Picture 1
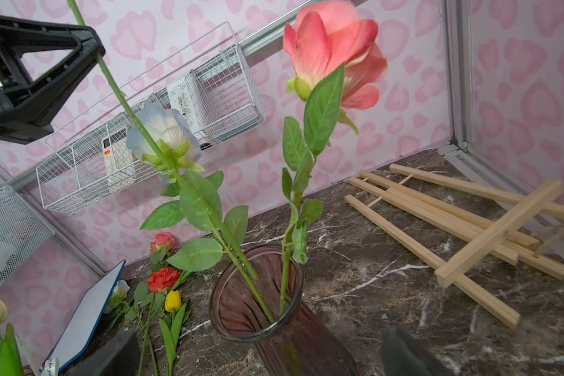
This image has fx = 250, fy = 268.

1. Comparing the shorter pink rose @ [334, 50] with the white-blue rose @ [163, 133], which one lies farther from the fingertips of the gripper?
white-blue rose
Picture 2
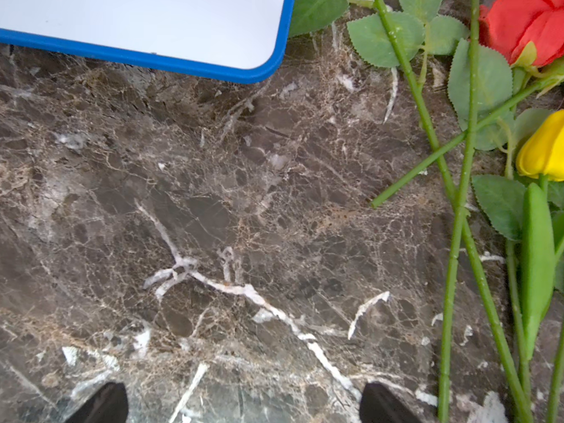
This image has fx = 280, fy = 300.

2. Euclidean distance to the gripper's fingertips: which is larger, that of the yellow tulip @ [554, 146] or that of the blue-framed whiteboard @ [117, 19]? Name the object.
yellow tulip
